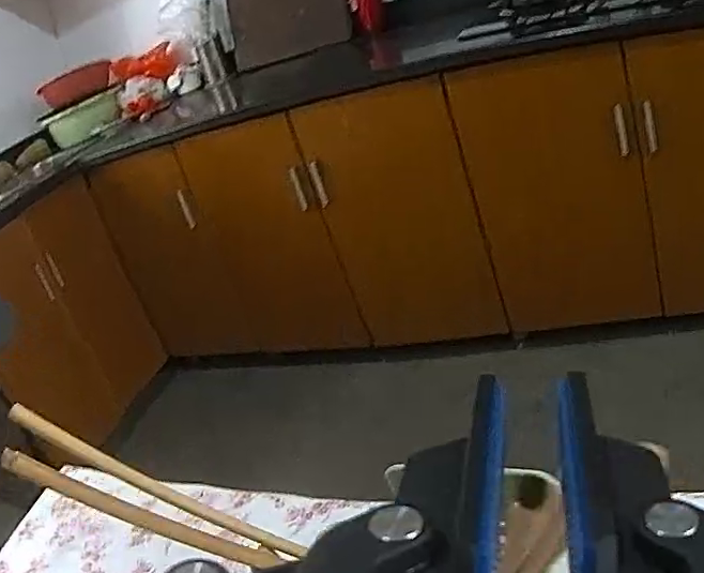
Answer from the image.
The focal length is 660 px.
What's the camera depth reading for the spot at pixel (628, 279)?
Roughly 1.41 m.

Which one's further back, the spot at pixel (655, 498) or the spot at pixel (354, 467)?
I think the spot at pixel (354, 467).

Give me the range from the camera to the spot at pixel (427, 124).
The camera is 1.38 m from the spot at pixel (427, 124).

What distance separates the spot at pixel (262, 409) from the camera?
Maybe 1.82 m.

